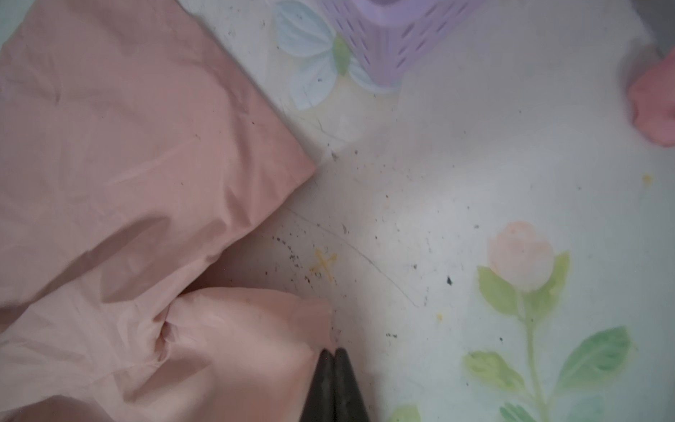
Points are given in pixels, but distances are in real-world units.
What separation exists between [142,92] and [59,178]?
0.390ft

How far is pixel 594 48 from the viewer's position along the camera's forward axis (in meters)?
0.163

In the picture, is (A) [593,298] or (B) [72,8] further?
(B) [72,8]

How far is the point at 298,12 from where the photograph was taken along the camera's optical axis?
19.7 centimetres

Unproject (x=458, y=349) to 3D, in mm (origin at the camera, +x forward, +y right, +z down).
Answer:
(180, 91, 98)

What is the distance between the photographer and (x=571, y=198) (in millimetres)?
166

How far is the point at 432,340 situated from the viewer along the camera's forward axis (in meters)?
0.183

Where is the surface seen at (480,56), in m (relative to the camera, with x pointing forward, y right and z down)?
(0.174, 0.099, -0.100)

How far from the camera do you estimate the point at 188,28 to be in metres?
0.211

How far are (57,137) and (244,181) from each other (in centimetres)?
20.1

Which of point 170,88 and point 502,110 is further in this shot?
point 170,88

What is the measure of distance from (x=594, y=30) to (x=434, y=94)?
0.325 feet

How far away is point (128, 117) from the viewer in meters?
0.218

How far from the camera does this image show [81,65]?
225 millimetres

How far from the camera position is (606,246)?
0.163 meters

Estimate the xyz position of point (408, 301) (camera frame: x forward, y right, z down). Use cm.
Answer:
(18.6, 5.5, 6.6)

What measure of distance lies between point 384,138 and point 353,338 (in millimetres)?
150

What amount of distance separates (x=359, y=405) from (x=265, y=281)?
0.518 feet

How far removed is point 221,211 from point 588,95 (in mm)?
271

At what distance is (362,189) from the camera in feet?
0.625
